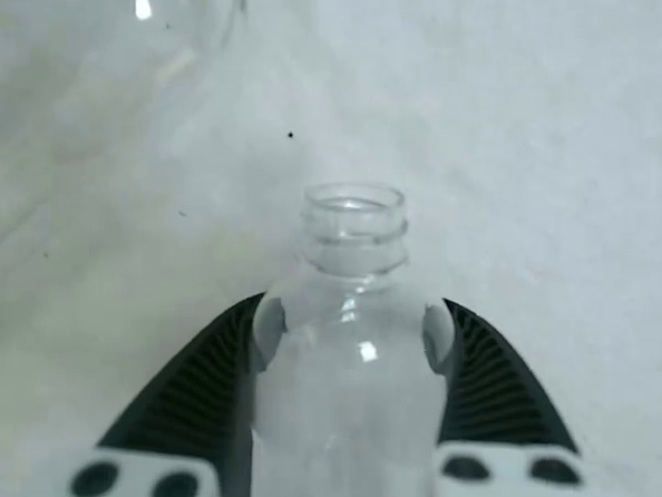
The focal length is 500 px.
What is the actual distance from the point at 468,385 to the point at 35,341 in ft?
0.361

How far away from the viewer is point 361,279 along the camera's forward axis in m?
0.122

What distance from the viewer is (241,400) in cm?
9.9

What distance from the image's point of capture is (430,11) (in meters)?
0.113

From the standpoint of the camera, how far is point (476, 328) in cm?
11.3

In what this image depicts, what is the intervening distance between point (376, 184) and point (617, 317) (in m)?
0.073

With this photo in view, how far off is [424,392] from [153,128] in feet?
0.302

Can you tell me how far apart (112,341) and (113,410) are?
0.067 feet

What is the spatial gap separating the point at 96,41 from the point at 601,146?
4.71 inches

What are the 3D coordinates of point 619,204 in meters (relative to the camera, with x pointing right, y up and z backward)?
(0.071, 0.011, -0.122)

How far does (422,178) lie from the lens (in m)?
0.122

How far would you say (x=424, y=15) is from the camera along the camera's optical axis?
4.45 inches

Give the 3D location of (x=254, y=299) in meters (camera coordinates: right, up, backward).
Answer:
(-0.019, -0.013, -0.125)

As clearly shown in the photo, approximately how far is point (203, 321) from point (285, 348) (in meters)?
0.023

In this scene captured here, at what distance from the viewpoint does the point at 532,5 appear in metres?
0.112

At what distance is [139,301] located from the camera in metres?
0.130

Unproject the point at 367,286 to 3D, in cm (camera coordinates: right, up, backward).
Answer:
(0.9, -0.9, -12.2)

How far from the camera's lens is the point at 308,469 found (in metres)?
0.134

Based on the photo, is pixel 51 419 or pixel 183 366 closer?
pixel 183 366
